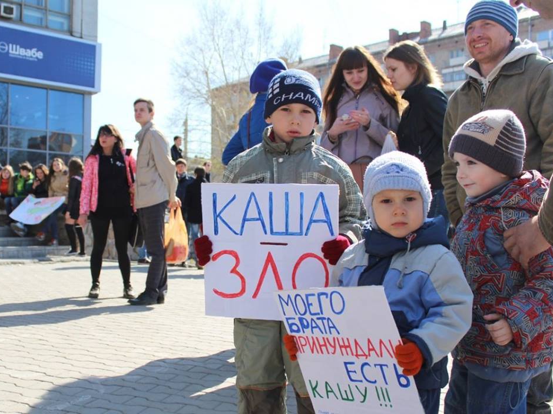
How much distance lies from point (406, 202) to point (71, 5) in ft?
76.6

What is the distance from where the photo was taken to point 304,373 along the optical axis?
2424 mm

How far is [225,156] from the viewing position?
184 inches

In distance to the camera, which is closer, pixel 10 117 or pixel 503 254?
pixel 503 254

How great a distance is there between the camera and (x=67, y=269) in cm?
1185

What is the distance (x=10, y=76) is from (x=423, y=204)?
21.5 metres

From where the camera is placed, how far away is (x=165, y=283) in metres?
7.52

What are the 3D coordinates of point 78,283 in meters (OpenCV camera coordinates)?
(-3.04, 1.18, 9.59)

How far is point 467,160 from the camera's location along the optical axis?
8.63ft

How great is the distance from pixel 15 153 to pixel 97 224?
15740 millimetres

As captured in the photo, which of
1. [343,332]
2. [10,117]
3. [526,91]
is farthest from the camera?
[10,117]

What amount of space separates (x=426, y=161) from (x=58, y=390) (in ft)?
9.32

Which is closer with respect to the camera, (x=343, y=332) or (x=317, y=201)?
(x=343, y=332)

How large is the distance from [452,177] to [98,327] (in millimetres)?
3844

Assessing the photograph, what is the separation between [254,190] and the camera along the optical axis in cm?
280

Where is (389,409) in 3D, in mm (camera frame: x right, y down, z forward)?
(396, 710, 2191)

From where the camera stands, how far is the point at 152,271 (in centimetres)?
719

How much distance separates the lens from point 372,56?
14.7 feet

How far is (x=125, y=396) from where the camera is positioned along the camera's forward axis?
3906 mm

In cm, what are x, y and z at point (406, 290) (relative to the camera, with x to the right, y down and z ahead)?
(47, 30, 227)

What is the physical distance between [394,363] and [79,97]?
903 inches

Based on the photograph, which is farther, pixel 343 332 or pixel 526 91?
pixel 526 91

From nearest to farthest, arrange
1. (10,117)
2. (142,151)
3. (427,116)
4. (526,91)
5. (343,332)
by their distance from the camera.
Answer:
(343,332)
(526,91)
(427,116)
(142,151)
(10,117)
